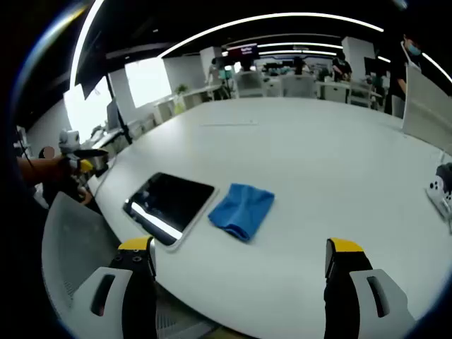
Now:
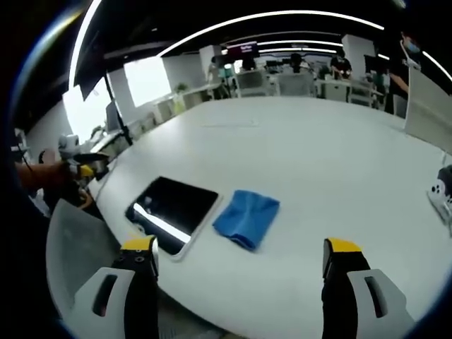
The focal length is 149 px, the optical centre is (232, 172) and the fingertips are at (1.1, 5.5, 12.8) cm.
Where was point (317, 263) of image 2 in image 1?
[313, 256]
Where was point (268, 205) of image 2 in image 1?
[264, 198]
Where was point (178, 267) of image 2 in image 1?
[173, 258]
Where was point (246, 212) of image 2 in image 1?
[241, 204]
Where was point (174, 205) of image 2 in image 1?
[172, 199]
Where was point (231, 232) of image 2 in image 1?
[225, 222]
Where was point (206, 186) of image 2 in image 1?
[203, 181]
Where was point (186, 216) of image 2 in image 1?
[183, 209]
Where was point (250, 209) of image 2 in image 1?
[245, 201]
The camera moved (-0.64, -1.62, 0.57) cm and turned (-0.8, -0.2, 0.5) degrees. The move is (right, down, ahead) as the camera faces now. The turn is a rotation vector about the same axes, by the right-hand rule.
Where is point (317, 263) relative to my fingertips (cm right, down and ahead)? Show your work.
Match in image 1: (313, 256)
Lens distortion: too large to triangulate
Depth ≈ 15.6 cm
Right of the camera ≈ 11.8 cm
Down from the camera ≈ 12.7 cm
Offset = (right, down, depth) - fingertips = (11.8, 12.7, 15.6) - (1.1, 5.5, 12.8) = (10.7, 7.2, 2.8) cm
Between the fingers? no
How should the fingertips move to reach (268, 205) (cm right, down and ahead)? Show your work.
Match in image 1: (264, 198)
Lens distortion: small
With the camera's turn undone = (264, 198) rotated by (0.8, 0.2, -0.5) degrees = (265, 196)
Parallax in y = 196 - 205 = -9 px, too small to triangulate
Depth ≈ 24.7 cm
Right of the camera ≈ 6.1 cm
Down from the camera ≈ 5.7 cm
Offset = (right, down, depth) - fingertips = (6.1, 5.7, 24.7) - (1.1, 5.5, 12.8) = (5.0, 0.2, 11.9) cm
Between the fingers? no
